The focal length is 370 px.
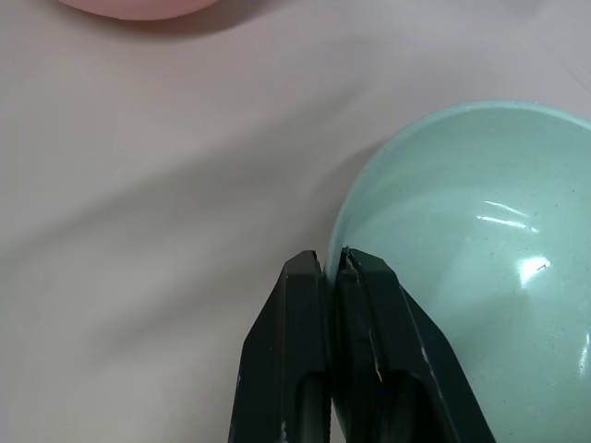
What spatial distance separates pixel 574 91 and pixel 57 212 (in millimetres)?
314

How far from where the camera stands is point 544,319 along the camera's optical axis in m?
0.134

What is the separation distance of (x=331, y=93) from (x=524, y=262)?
11.3 centimetres

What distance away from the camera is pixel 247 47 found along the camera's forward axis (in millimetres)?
176

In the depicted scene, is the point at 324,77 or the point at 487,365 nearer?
the point at 487,365

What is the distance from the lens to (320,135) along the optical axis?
17.1 centimetres

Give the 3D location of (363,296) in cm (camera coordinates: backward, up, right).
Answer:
(-7.2, -1.5, 1.4)

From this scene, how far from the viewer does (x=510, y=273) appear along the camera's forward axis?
0.135m

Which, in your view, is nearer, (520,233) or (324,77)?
(520,233)

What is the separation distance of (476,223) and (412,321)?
8.3cm

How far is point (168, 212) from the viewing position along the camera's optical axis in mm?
144

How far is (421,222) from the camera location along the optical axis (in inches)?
5.01

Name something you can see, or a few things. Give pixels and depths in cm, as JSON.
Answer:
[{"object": "green bowl", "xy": [479, 277], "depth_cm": 13.3}]

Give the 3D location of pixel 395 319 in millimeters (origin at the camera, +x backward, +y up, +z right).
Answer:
(-66, -18, 19)

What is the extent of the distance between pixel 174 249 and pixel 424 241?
9.2cm

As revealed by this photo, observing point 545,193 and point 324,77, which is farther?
point 324,77

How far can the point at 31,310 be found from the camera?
123mm

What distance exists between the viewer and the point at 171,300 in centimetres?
13.5
